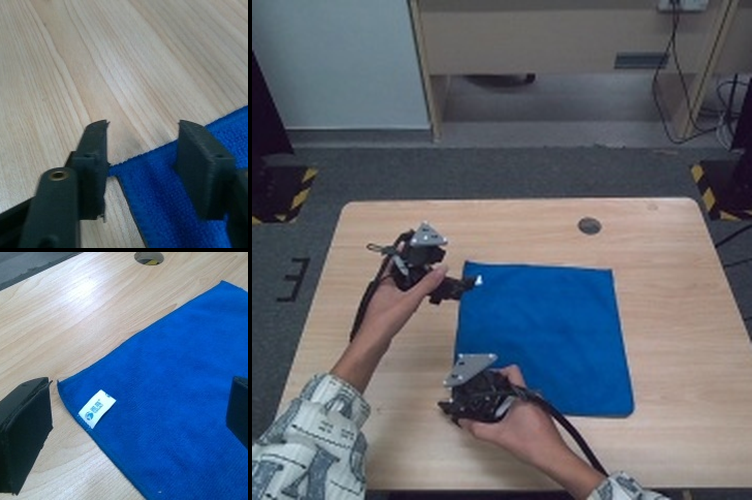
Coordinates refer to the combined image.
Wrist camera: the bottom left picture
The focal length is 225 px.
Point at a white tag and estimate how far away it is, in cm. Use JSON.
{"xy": [96, 407], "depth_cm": 21.8}
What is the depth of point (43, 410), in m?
0.09
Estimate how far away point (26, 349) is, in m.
0.26
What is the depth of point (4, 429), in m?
0.06
